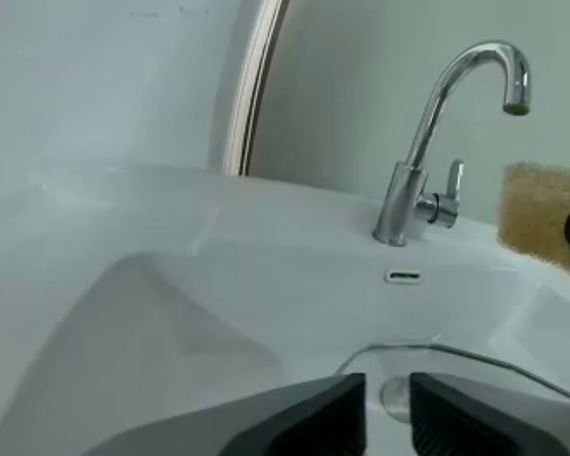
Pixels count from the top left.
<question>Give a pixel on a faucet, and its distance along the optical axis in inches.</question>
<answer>(401, 199), 12 inches</answer>
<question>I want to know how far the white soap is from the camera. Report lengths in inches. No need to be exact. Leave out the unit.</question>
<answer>white soap not visible</answer>
